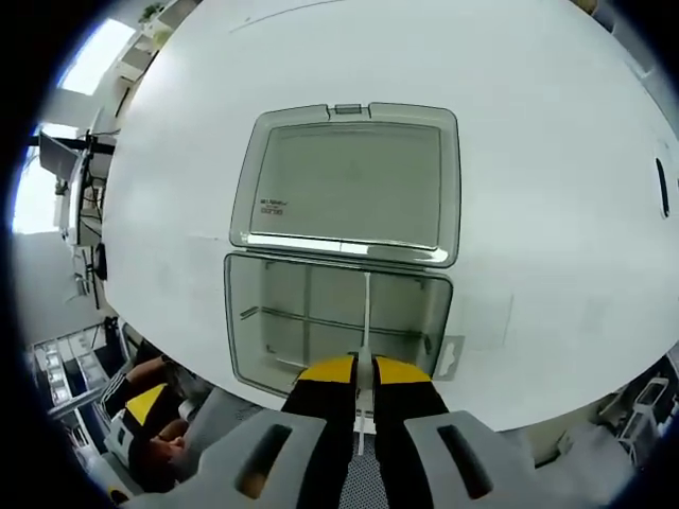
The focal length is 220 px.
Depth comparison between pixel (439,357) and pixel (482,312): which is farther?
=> Pixel (482,312)
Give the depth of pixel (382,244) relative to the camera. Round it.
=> 0.15m
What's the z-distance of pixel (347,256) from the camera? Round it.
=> 0.14m
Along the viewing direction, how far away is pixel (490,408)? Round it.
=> 0.17m
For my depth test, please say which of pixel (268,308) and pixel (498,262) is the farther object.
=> Pixel (268,308)
